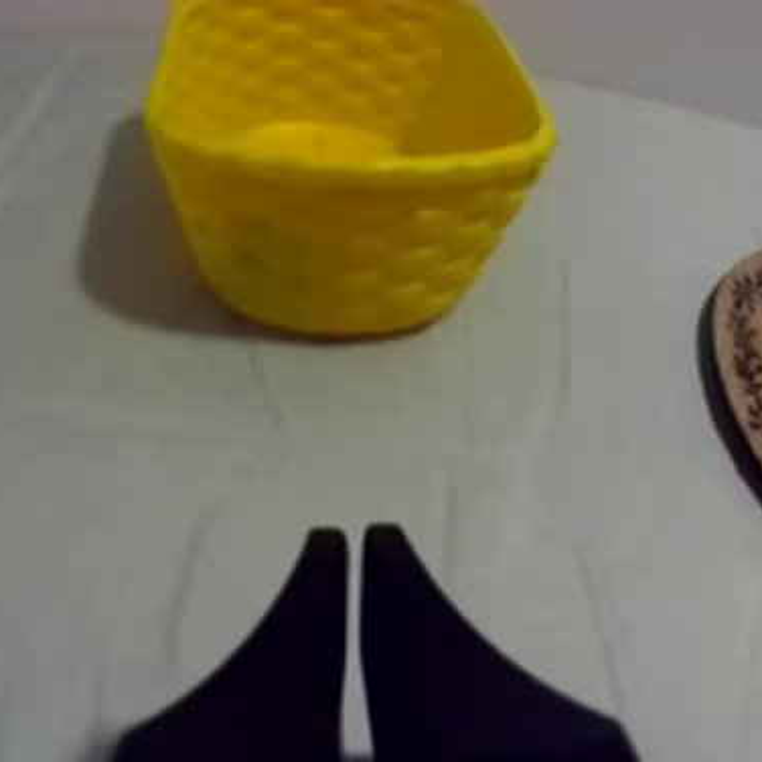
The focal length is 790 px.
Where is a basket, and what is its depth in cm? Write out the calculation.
Position in the image: (345, 221)
Edge pixels: (159, 169), (544, 169)
Apparent size = 544 − 159 = 385 px
Real size ≈ 17.2 cm
Depth = focal length × real size / apparent size = 790 × 17.2 / 385 = 35.3 cm
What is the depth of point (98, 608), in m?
0.29
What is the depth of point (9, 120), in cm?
52.0
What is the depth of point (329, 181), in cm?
30.4
